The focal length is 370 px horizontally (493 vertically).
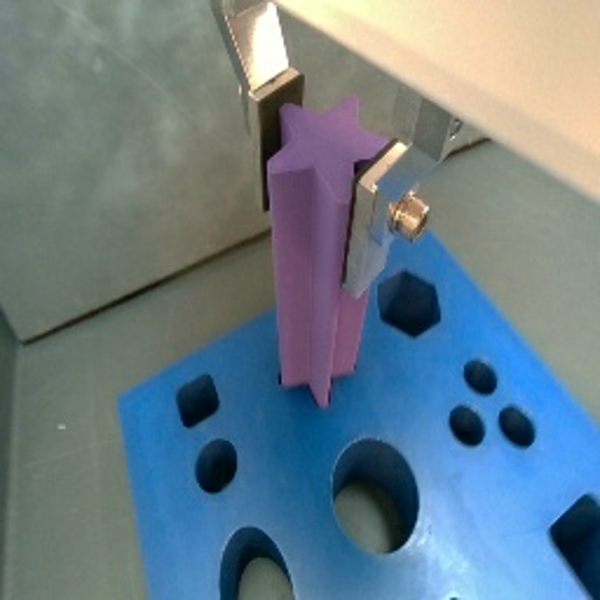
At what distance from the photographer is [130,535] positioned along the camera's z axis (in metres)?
0.22

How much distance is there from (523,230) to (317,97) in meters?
0.21

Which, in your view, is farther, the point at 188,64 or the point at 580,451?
the point at 188,64

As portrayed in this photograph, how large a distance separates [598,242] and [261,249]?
0.979ft

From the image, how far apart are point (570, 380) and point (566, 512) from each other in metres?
0.11

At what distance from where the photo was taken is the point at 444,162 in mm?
387

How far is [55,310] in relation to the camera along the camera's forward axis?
295 mm

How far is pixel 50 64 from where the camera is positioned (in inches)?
11.08

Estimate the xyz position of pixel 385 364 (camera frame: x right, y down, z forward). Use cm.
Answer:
(5.4, 2.7, 21.5)

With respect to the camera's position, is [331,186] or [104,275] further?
[104,275]

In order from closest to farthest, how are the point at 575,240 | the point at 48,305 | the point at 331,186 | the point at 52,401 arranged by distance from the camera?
the point at 331,186, the point at 52,401, the point at 48,305, the point at 575,240

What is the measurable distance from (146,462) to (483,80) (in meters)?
0.20

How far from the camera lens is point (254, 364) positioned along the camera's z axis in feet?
0.72

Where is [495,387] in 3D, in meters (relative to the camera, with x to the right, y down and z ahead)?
(0.114, 0.036, 0.204)

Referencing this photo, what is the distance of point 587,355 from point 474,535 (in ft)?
0.56

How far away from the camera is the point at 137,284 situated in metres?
0.31

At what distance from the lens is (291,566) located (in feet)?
0.55

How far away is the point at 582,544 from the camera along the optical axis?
181 millimetres

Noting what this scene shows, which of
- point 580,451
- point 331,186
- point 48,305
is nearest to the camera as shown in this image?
point 331,186

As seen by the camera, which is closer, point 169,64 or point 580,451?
point 580,451

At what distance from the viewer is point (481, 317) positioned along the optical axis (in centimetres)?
22.7

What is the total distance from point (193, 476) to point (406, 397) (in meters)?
0.12

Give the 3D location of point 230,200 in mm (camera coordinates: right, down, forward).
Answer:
(-55, -68, 326)
